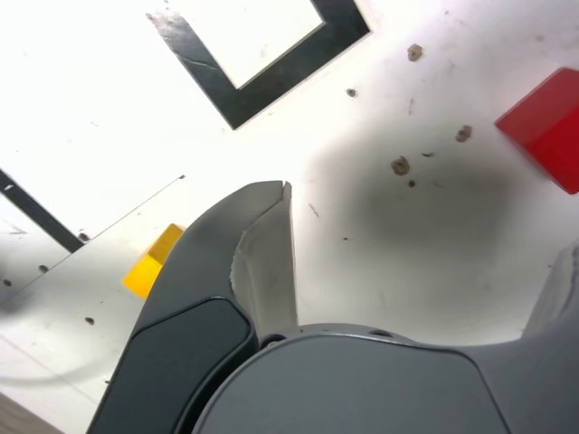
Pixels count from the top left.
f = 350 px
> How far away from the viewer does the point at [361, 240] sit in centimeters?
25cm from the camera.
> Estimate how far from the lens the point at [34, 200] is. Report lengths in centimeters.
Around 27cm.
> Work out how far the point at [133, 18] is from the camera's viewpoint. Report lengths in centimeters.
The camera is 20cm from the point at [133, 18].
